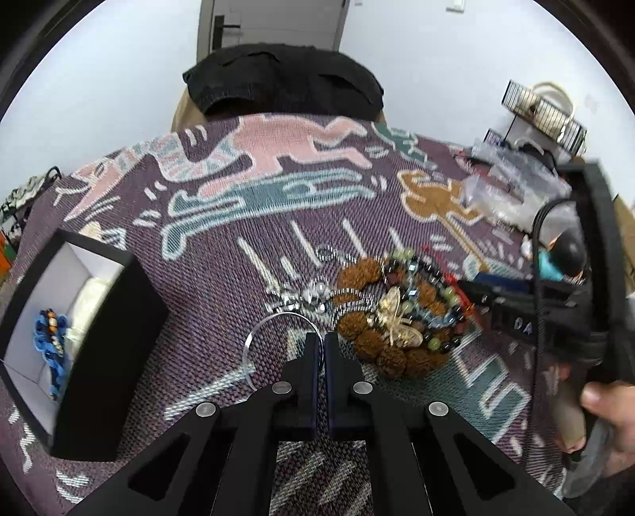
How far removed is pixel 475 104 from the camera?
24.00 inches

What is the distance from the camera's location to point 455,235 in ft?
0.815

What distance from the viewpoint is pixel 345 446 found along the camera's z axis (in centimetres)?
11.3

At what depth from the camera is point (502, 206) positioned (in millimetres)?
268

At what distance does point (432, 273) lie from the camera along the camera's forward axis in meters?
0.165

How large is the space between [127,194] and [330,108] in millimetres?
438

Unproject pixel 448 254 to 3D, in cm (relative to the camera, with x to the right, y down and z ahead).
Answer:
(13.3, -2.3, 22.6)

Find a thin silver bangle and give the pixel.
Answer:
(254,341)

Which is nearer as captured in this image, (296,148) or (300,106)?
(296,148)

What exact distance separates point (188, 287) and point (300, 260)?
0.288ft

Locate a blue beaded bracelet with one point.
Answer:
(49, 337)

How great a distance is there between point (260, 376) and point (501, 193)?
1.327ft

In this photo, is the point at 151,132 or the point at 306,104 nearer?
the point at 306,104

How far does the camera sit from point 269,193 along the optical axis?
0.236 metres

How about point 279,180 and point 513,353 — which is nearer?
point 513,353

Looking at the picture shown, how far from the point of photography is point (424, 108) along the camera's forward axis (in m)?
0.828

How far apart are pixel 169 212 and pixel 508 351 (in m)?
0.347

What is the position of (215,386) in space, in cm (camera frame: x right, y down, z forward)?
(-6.1, 6.4, 12.3)

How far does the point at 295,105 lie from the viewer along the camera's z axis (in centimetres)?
45.3

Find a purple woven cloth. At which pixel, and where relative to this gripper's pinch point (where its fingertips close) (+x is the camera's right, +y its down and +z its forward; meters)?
(222, 341), offset (-0.060, 0.006, 0.010)

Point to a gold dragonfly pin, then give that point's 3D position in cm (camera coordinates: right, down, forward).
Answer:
(393, 314), at (4.8, 2.5, 15.2)
